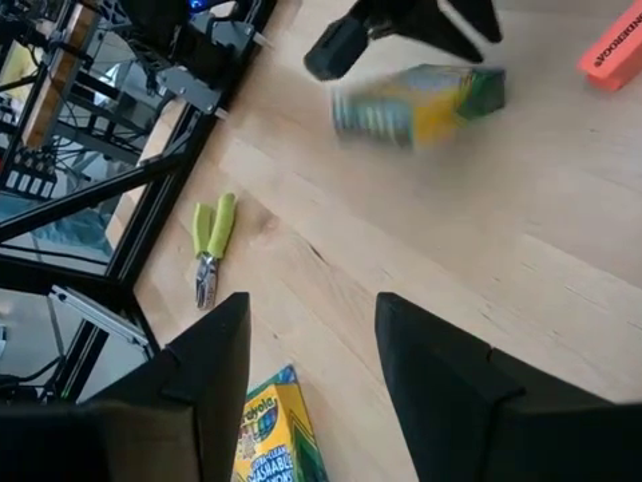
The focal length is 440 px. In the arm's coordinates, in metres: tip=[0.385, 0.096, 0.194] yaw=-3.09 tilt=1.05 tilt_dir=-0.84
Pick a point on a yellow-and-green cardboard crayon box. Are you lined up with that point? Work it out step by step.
Yellow-and-green cardboard crayon box: pixel (277, 457)
Where the gripper would land if lowered vertically: (574, 367)
Error right in the image ≈ -0.210 m
Error up in the image ≈ -0.055 m
Image right, in the arm's axes = (cos(yaw), sin(yaw)) = (cos(-3.09), sin(-3.09)) = (-0.999, -0.052)
Image up, in the arm's axes = (-sin(yaw), cos(yaw)) = (0.052, -0.999)
Move = error right * image right + error up * image up = -0.210 * (-0.999, -0.052) + (-0.055) * (0.052, -0.999) = (0.207, 0.066) m
Target = tip + move = (0.385, 0.096) + (0.207, 0.066) = (0.592, 0.162) m
Distance to move = sqrt(0.207^2 + 0.066^2) = 0.217 m
Lined up (within 0.02 m)? 0.217 >= 0.02, so no
